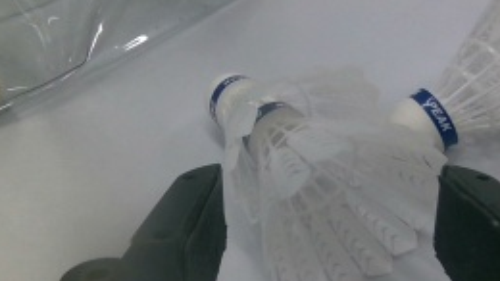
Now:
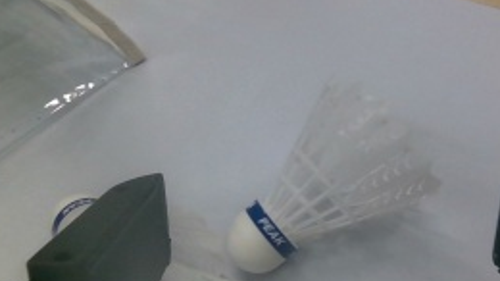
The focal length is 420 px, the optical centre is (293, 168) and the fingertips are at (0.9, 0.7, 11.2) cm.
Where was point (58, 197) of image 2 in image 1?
[210, 78]
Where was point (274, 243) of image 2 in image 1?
[440, 128]
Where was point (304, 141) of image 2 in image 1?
[486, 28]
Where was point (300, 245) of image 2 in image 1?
[460, 141]
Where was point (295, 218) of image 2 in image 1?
[465, 106]
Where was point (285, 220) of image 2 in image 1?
[454, 107]
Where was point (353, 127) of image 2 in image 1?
out of view
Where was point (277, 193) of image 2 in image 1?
[449, 80]
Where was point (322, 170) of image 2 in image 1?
out of view
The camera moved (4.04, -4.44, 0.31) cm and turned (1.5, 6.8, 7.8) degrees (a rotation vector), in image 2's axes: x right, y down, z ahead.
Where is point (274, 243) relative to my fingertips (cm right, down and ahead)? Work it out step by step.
Same point in image 1: (440, 128)
Lens distortion: small
Corrected for the turn = (440, 128) rotated by (-1.5, -6.8, -7.8) degrees = (380, 125)
Disparity in y = 125 - 243 = -118 px
Pixels from centre = 125 - 168 = -43 px
Depth = (focal length * move down - pixels from centre * move ahead) / disparity = (420 * (-4.44) - (-43) * 0.31) / (-118) = (-1864.8 - (-13.33)) / (-118) = -1851.47 / (-118) = 15.7 cm
Right of the camera = (x - centre x) * depth / focal length = (274 - 293) * 15.7 / 420 = -0.7 cm
Down from the camera = (y - centre y) * depth / focal length = (243 - 168) * 15.7 / 420 = 2.8 cm
Offset = (right, down, depth) - fingertips = (-0.7, 2.8, 15.7) - (0.9, 0.7, 11.2) = (-1.6, 2.1, 4.5) cm
Between the fingers? no
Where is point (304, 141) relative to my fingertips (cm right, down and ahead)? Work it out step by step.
Same point in image 1: (486, 28)
Lens distortion: small
Corrected for the turn = (486, 28) rotated by (-1.5, -6.8, -7.8) degrees = (409, 25)
Disparity in y = 25 - 141 = -116 px
Pixels from centre = 25 - 168 = -143 px
Depth = (focal length * move down - pixels from centre * move ahead) / disparity = (420 * (-4.44) - (-143) * 0.31) / (-116) = (-1864.8 - (-44.33)) / (-116) = -1820.47 / (-116) = 15.7 cm
Right of the camera = (x - centre x) * depth / focal length = (304 - 293) * 15.7 / 420 = 0.4 cm
Down from the camera = (y - centre y) * depth / focal length = (141 - 168) * 15.7 / 420 = -1.0 cm
Offset = (right, down, depth) - fingertips = (0.4, -1.0, 15.7) - (0.9, 0.7, 11.2) = (-0.5, -1.7, 4.5) cm
Between the fingers? no
